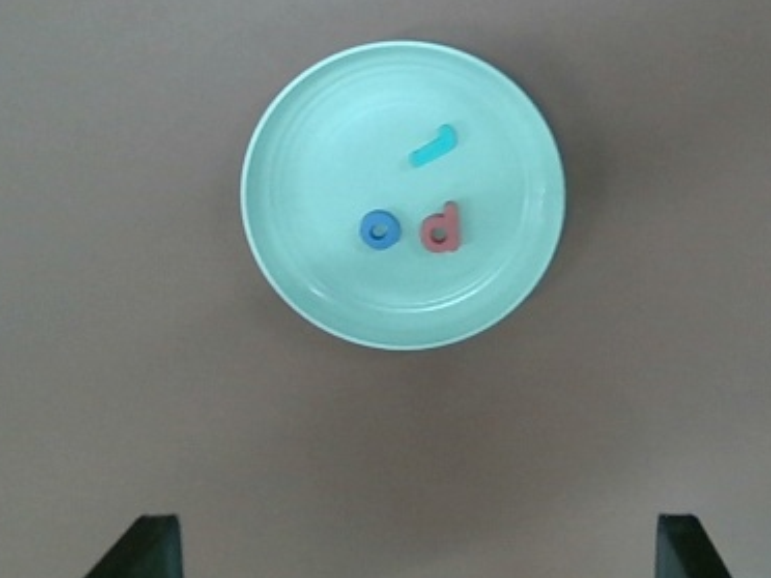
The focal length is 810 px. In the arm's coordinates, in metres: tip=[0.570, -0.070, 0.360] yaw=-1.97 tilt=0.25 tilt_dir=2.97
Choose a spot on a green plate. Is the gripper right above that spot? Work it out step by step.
Green plate: pixel (405, 135)
Spot straight below the gripper: (421, 140)
Error right in the image ≈ -0.010 m
Error up in the image ≈ 0.002 m
Image right, in the arm's axes = (cos(yaw), sin(yaw)) = (cos(-1.97), sin(-1.97)) = (-0.389, -0.921)
Image up, in the arm's axes = (-sin(yaw), cos(yaw)) = (0.921, -0.389)
Move = error right × image right + error up × image up = -0.010 × (-0.389, -0.921) + 0.002 × (0.921, -0.389) = (0.006, 0.008) m
Goal = tip + move = (0.570, -0.070) + (0.006, 0.008) = (0.576, -0.062) m
Distance to move = √(0.006² + 0.008²) = 0.010 m
Lined up (within 0.02 m)? 0.010 < 0.02, so yes
